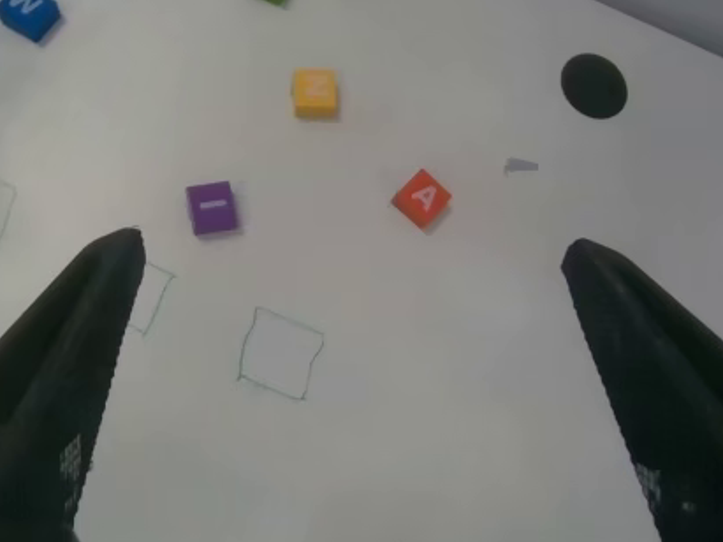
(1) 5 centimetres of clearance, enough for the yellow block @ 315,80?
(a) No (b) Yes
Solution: b
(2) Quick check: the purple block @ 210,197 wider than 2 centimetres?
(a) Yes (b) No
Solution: a
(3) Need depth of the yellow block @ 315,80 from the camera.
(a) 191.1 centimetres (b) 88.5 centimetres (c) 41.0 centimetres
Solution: c
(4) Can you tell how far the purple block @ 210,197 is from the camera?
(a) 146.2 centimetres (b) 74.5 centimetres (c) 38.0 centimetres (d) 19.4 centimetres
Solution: c
